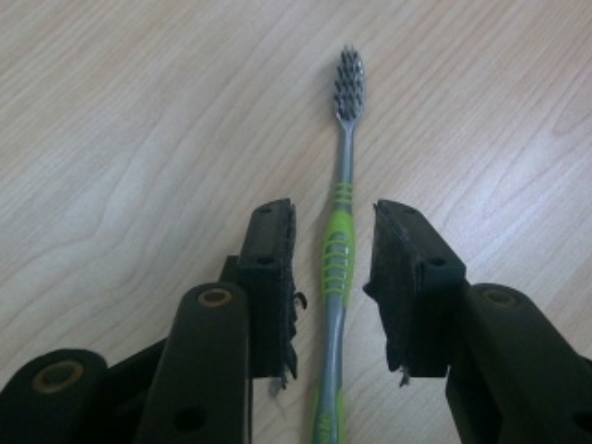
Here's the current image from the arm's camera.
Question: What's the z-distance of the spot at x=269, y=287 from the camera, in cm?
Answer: 7.8

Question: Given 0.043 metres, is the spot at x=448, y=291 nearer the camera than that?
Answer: No.

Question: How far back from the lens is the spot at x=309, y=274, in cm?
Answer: 17.1

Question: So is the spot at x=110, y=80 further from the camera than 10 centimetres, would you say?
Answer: Yes.

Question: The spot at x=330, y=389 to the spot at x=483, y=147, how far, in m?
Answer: 0.123

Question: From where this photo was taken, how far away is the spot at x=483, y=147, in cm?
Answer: 17.7

